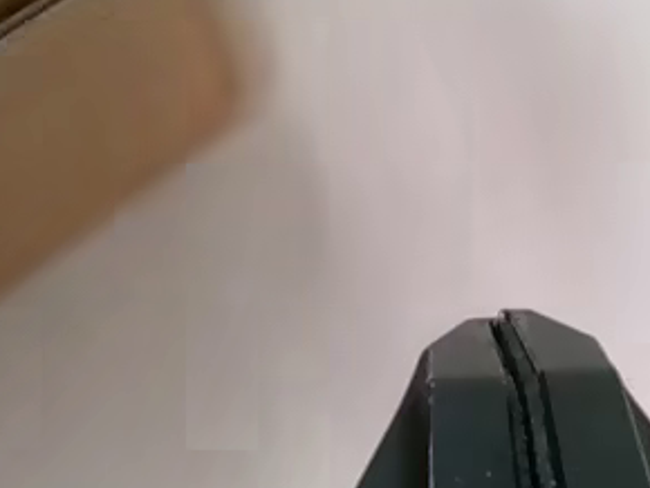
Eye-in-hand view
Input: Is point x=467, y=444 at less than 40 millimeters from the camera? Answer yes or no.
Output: no
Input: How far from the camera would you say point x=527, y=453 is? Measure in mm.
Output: Estimated at 65 millimeters.
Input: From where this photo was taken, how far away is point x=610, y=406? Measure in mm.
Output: Roughly 67 millimeters.
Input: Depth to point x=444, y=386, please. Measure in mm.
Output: I'd say 72 millimeters.
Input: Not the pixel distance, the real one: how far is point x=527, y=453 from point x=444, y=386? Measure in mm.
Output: Roughly 10 millimeters.
